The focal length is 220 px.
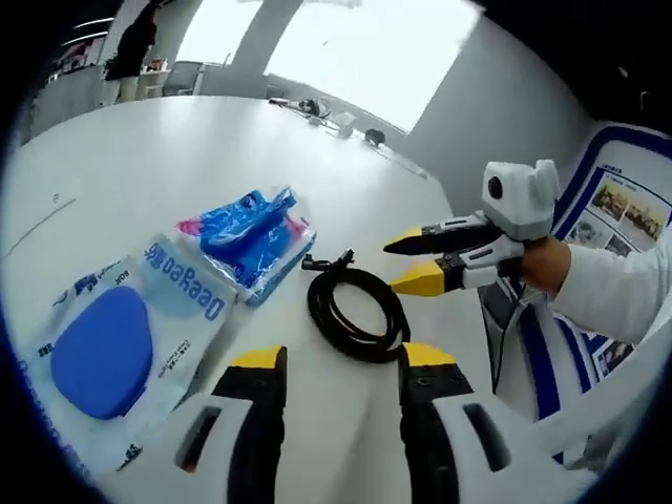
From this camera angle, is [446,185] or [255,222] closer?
[255,222]

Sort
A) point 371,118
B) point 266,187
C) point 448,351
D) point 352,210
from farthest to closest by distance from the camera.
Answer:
point 371,118
point 352,210
point 266,187
point 448,351

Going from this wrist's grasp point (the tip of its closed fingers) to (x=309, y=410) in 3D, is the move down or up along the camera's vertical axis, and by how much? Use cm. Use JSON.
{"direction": "down", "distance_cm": 6.1}

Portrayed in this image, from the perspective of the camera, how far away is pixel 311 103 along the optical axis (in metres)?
1.184

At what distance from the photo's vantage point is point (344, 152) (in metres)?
0.693

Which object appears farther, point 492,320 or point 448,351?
point 492,320

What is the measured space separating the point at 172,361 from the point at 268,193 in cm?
25.5

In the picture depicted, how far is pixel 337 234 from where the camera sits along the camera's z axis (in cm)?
29.9

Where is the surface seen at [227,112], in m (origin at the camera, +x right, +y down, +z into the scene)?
(-0.375, -0.443, 0.544)

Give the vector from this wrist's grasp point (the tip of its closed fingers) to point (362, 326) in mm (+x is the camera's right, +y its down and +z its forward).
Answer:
(22, 23, 79)

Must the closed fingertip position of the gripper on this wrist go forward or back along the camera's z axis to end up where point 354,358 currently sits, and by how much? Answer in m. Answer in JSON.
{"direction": "forward", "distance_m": 0.047}

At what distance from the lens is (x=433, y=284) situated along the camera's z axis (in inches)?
6.89

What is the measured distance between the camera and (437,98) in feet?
4.869

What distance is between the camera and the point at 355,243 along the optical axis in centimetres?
30.4

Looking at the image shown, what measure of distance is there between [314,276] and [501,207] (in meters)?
0.196

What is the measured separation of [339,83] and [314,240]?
2137 millimetres

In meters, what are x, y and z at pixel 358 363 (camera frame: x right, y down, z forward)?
(0.013, 0.096, 0.169)

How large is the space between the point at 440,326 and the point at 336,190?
0.975 feet

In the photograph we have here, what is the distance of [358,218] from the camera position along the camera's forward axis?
0.363 metres

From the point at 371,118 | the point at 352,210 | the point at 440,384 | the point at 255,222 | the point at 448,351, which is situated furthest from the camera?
the point at 371,118

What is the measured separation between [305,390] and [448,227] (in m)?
0.199

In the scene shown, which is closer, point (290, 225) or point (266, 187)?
point (290, 225)

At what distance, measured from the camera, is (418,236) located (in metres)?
0.213

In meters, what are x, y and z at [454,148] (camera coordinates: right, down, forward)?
(0.996, -0.905, 1.654)

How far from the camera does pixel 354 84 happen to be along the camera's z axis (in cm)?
166.0

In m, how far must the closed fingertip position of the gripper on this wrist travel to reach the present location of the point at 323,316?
0.055

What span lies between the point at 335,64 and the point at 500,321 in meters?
2.535
